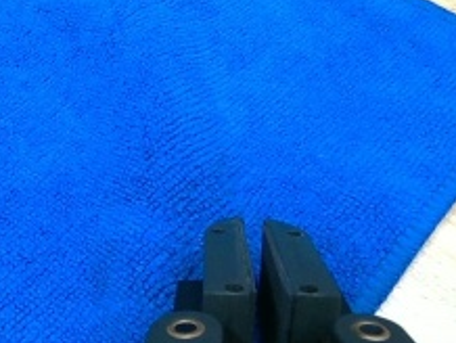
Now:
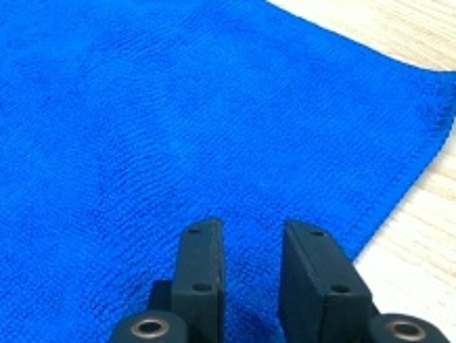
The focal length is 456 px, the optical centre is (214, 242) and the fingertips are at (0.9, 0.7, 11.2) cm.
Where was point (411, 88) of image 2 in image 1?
out of view
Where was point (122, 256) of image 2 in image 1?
[176, 233]
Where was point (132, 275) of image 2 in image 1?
[186, 255]
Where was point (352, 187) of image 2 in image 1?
[421, 160]
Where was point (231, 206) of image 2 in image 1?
[288, 177]
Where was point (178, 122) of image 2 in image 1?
[225, 80]
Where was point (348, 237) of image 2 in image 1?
[418, 216]
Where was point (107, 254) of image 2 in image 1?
[160, 229]
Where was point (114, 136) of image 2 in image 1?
[158, 93]
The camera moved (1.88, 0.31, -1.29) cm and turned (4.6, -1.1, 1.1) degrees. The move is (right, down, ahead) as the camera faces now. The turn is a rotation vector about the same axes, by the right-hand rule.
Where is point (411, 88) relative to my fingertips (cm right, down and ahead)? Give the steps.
Match in image 1: out of view, so can't triangulate
Depth by eye ≈ 16.9 cm
Right of the camera = (x - centre x) · depth / focal length = (411 - 214) · 16.9 / 456 = 7.3 cm
Down from the camera = (y - centre y) · depth / focal length = (88 - 242) · 16.9 / 456 = -5.7 cm
Offset = (right, down, depth) - fingertips = (7.3, -5.7, 16.9) - (0.9, 0.7, 11.2) = (6.4, -6.4, 5.7) cm
If I closed now, would that point be between the fingertips? no
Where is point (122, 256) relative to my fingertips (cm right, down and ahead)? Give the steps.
Match in image 1: (176, 233)
Lens distortion: small
With the camera's turn undone = (176, 233) rotated by (-4.6, 1.1, -1.1) degrees = (185, 270)
Parallax in x = 185 - 122 = 63 px
Pixels from centre = 185 - 214 = -29 px
Depth = (focal length · move right - pixels from centre · move ahead) / parallax = (456 · 1.88 - (-29) · (-1.29)) / 63 = (857.28 - 37.41) / 63 = 819.87 / 63 = 13.0 cm
Right of the camera = (x - centre x) · depth / focal length = (122 - 214) · 13.0 / 456 = -2.6 cm
Down from the camera = (y - centre y) · depth / focal length = (256 - 242) · 13.0 / 456 = 0.4 cm
Offset = (right, down, depth) - fingertips = (-2.6, 0.4, 13.0) - (0.9, 0.7, 11.2) = (-3.5, -0.3, 1.8) cm
If I closed now, would that point be between the fingertips? no
